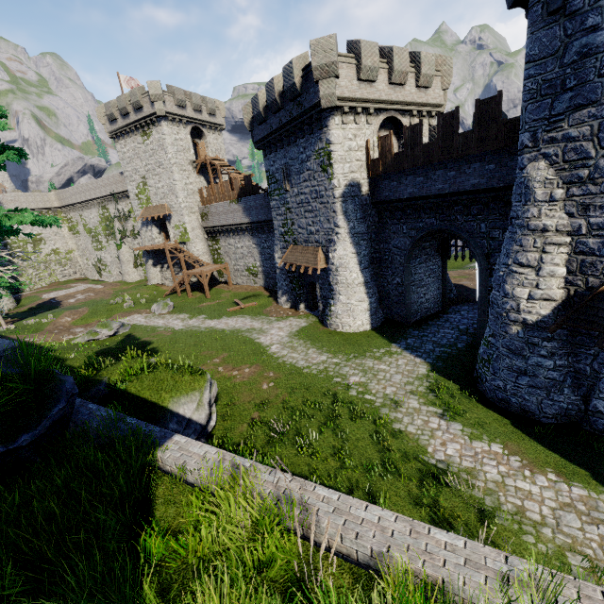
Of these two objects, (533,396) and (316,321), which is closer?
(533,396)

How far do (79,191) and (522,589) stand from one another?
64522 millimetres

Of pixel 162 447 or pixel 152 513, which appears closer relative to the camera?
pixel 152 513

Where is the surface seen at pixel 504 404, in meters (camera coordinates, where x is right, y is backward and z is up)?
(8.11, -12.09, -4.10)

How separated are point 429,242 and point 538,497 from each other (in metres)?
15.0

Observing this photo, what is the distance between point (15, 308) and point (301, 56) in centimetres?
4906

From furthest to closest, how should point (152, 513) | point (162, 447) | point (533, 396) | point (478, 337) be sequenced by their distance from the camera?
point (478, 337) > point (533, 396) > point (162, 447) > point (152, 513)

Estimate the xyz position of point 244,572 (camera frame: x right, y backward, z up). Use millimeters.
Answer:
(-610, -3227, -2889)

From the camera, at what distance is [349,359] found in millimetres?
17547

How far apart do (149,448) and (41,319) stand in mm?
35978

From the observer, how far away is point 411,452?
35.0ft

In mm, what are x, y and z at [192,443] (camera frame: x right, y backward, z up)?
(-1987, -5457, -2549)

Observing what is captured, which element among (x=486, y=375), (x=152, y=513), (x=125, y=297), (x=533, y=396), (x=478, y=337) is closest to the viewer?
(x=152, y=513)

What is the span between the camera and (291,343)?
20688 mm

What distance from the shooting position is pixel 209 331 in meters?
24.9

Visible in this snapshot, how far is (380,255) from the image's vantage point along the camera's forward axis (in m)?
21.7

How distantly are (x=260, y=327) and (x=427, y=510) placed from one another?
17777 mm

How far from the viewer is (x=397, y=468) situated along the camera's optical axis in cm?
1004

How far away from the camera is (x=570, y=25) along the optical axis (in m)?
8.59

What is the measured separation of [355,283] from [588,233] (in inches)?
480

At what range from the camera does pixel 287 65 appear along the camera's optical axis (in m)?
18.2

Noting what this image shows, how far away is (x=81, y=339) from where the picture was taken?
2661 centimetres

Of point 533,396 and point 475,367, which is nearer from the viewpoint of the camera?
point 533,396
